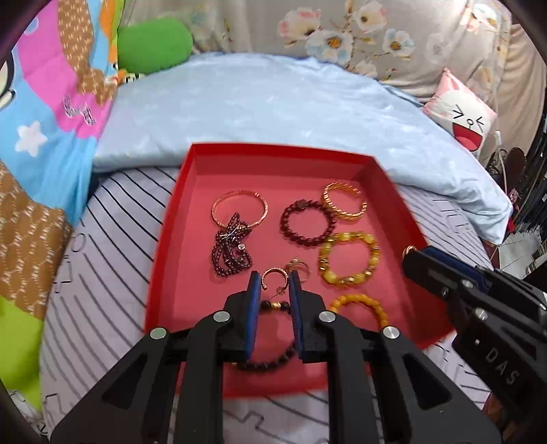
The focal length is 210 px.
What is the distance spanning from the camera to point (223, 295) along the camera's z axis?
16.5 cm

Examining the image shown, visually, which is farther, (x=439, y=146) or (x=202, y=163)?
(x=439, y=146)

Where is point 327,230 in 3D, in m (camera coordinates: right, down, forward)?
(0.057, 0.009, 0.219)

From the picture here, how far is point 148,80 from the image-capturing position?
444 mm

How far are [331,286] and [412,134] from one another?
1.586 ft

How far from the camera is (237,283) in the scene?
0.174m

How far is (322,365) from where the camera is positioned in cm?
13.6

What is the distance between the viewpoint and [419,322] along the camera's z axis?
0.517 feet

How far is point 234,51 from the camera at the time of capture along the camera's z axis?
69.0cm

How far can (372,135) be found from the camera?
337mm

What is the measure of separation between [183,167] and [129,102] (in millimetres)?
322

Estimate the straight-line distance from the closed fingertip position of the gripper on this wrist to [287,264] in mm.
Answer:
63

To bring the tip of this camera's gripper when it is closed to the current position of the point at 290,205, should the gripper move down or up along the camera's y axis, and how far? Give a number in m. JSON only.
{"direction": "up", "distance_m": 0.054}

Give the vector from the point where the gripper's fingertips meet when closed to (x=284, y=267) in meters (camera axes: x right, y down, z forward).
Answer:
(0.011, 0.007, 0.060)

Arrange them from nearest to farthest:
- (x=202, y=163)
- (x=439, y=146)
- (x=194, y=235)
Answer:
1. (x=194, y=235)
2. (x=202, y=163)
3. (x=439, y=146)

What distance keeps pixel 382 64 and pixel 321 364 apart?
3.796 ft

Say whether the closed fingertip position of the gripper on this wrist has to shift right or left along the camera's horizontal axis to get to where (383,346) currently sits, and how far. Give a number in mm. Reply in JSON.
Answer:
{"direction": "right", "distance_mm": 40}

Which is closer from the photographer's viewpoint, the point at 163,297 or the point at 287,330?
the point at 163,297

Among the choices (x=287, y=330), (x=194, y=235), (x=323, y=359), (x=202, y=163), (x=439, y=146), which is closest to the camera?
(x=323, y=359)

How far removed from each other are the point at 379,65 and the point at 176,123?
101.0 cm

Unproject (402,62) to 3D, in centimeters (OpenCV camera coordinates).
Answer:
(62.9, -77.9, 65.5)

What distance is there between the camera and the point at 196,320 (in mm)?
147

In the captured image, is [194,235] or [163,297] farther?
[194,235]

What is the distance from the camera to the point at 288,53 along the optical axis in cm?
71.6

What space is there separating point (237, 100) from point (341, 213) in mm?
287

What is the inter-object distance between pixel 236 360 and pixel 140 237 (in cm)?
17.7

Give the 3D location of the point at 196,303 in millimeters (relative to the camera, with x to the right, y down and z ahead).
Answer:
(-64, 68, 156)
